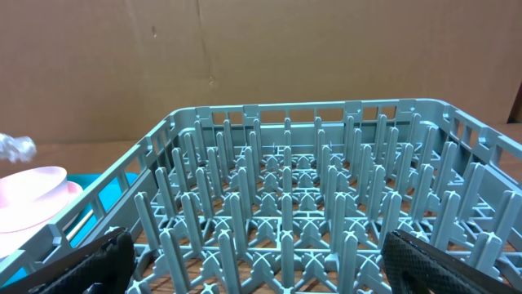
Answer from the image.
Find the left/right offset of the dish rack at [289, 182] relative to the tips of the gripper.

From here, 4.3 centimetres to the right.

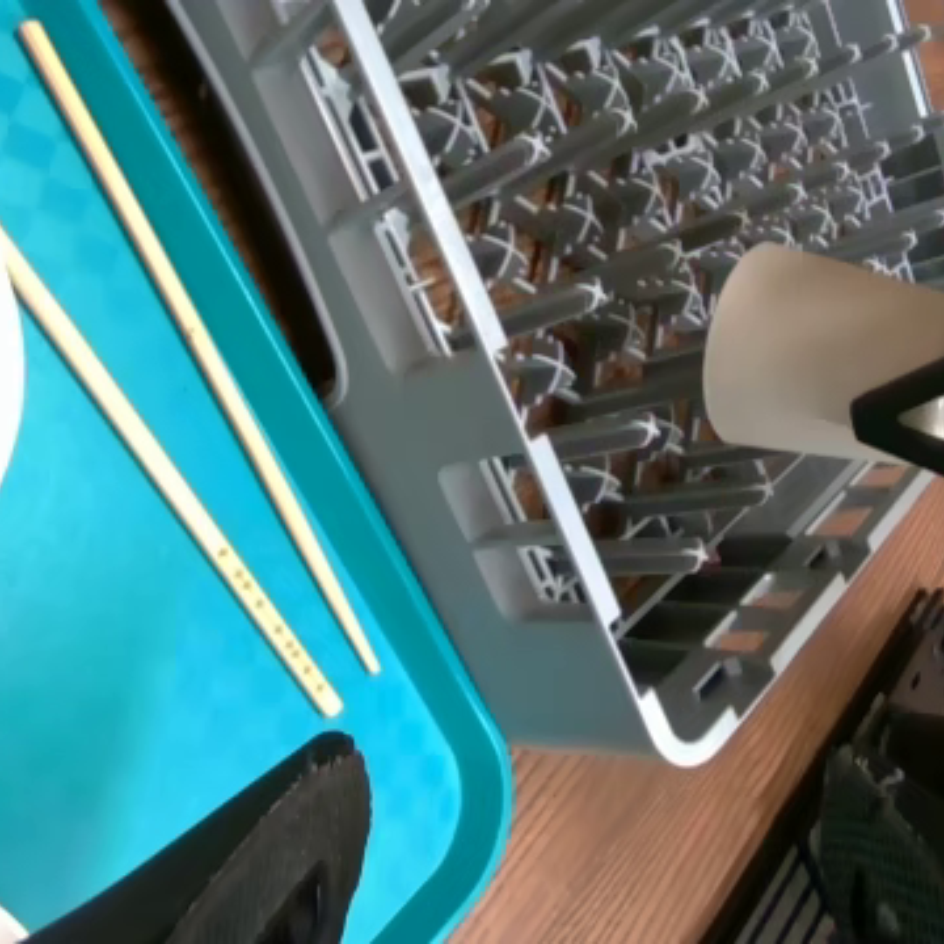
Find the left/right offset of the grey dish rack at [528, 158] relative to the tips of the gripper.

From here, 2.3 centimetres to the left.

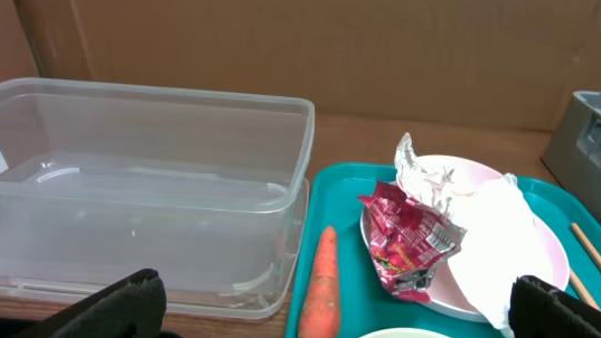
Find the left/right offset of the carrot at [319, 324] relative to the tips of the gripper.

From here, 1.2 centimetres to the left.

